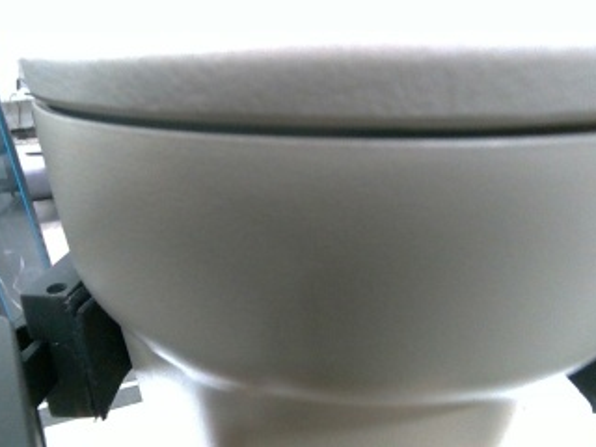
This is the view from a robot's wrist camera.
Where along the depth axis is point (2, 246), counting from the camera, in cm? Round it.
Roughly 124 cm from the viewpoint.
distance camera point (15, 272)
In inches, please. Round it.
52 in from the camera.
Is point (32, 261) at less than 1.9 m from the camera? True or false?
True.
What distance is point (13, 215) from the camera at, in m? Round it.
1.36 m.
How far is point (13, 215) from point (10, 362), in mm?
Around 1595 mm, point to point.
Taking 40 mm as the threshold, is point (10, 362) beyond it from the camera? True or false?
True.
